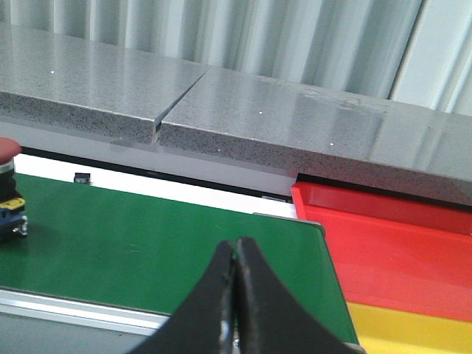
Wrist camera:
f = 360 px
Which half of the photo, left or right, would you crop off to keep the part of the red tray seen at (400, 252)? left
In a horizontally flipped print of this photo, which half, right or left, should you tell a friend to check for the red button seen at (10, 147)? right
